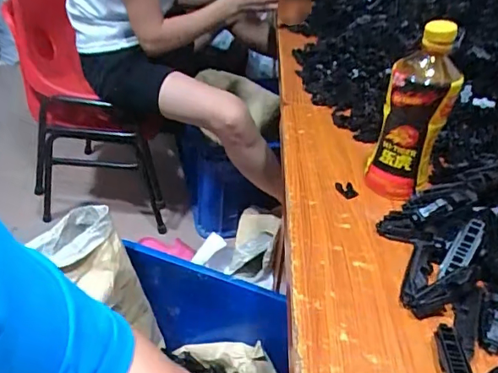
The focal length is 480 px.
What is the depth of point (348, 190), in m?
0.561
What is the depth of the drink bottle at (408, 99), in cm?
52.1
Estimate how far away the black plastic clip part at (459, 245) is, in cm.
45.7
